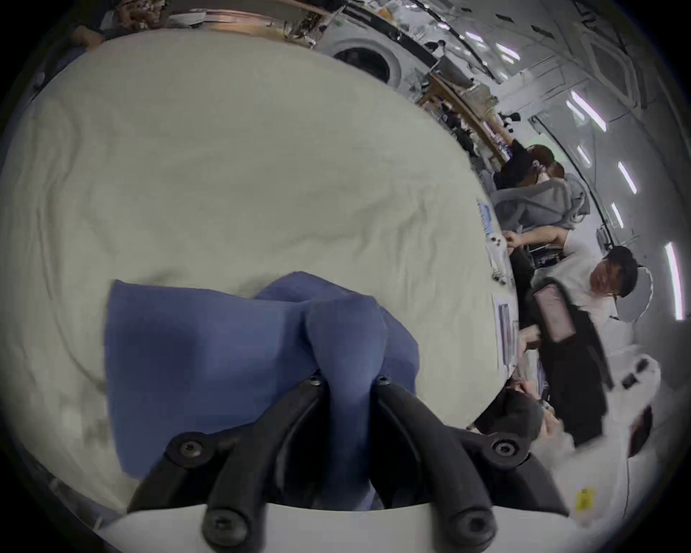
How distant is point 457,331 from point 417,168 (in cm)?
34.0

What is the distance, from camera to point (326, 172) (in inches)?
9.46

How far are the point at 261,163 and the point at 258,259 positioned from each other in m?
0.11

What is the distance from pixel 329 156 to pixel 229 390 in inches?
11.25

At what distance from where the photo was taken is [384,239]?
0.26 m

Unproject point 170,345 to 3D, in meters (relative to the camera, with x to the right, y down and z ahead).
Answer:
(-0.111, 0.043, 0.094)

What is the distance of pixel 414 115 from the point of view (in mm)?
577

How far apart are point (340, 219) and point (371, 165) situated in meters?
0.14

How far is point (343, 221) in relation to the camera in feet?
0.76

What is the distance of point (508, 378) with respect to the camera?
42.7 cm

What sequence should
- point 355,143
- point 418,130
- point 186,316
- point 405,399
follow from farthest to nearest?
1. point 418,130
2. point 355,143
3. point 186,316
4. point 405,399

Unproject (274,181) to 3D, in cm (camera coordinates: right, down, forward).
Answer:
(-7.6, -10.3, 19.6)

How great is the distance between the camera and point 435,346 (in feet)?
0.86

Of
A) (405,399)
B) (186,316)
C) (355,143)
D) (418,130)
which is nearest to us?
(405,399)

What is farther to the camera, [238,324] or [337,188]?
[337,188]

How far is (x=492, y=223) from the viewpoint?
0.63 meters

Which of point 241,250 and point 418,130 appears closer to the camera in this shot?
point 241,250

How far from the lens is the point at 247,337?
0.11 m

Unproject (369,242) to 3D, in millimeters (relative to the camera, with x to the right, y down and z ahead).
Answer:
(28, -41, 244)

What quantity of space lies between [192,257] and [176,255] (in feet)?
0.05

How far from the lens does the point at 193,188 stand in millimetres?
147

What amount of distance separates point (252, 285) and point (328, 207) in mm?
123
